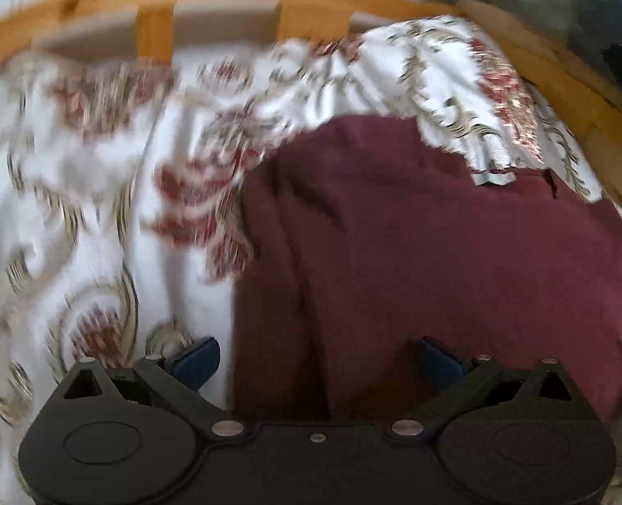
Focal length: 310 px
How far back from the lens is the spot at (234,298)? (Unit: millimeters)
169 mm
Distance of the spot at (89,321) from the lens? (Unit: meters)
0.133 m
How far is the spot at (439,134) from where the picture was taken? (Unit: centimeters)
29.0 cm
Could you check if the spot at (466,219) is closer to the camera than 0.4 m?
yes
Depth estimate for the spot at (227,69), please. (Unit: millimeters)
291 mm
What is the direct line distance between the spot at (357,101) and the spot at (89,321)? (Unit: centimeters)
28.3 cm
